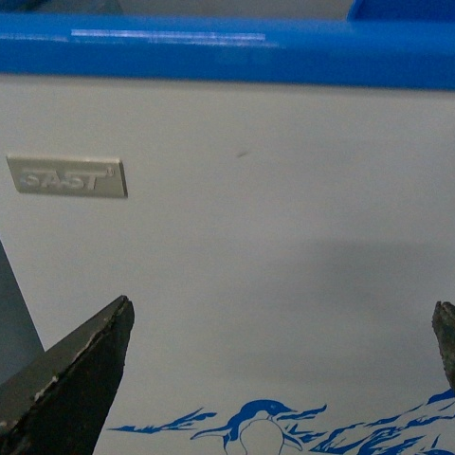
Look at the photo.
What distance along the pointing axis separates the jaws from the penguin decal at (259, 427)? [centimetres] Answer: 13.2 centimetres
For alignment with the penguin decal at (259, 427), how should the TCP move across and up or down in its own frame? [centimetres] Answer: right 0.1 centimetres and down 25.9 centimetres
